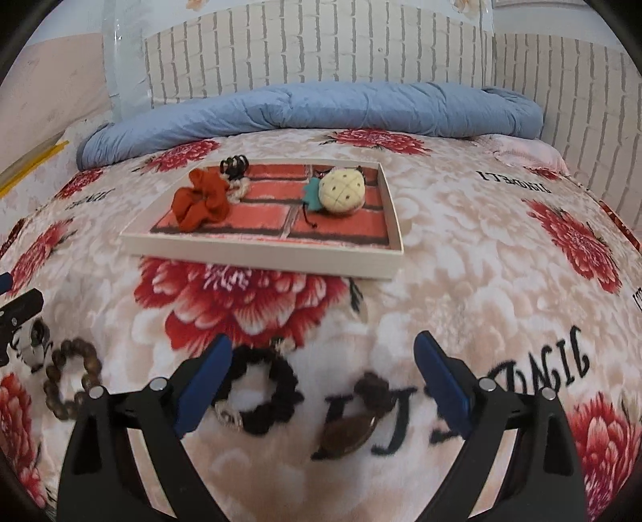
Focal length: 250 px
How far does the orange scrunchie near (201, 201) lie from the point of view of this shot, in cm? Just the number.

28.5

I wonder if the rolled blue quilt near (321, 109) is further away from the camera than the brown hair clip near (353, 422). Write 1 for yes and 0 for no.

1

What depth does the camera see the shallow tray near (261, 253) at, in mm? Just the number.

223

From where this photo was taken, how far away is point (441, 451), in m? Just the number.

0.110

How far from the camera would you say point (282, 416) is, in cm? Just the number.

13.5

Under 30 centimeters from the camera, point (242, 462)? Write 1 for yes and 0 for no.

1

